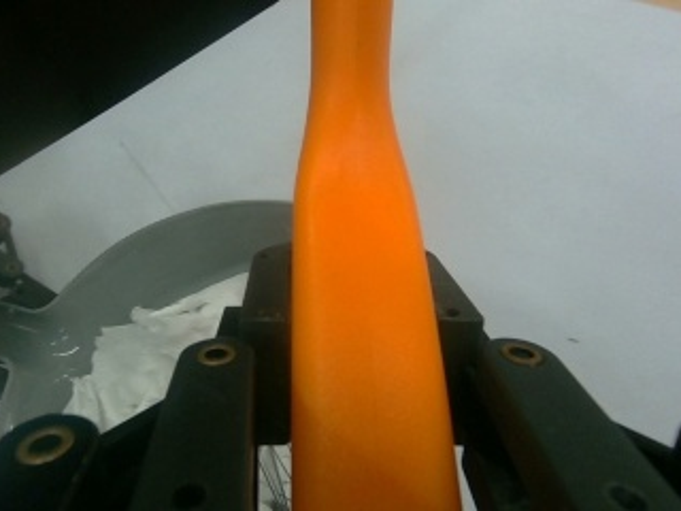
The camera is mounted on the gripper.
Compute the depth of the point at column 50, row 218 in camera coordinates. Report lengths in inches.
Around 11.1 inches.
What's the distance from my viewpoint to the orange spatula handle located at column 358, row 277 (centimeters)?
It's 7.9 centimeters away.
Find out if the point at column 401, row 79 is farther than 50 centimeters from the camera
no
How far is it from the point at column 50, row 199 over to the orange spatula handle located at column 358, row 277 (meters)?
Roughly 0.293 meters.
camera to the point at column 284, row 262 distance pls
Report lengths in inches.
It's roughly 3.9 inches from the lens.
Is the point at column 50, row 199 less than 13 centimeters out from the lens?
no
